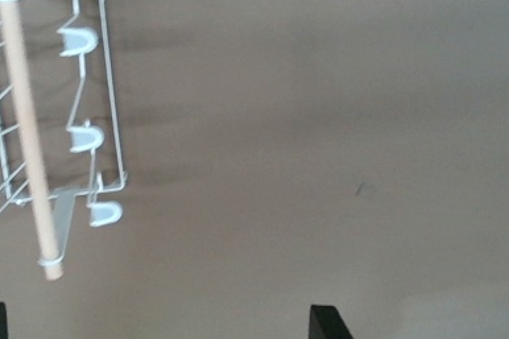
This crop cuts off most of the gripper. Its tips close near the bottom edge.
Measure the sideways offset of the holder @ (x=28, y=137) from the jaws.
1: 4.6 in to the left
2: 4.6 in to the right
1
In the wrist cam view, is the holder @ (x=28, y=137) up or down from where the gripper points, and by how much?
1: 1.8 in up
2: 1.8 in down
1
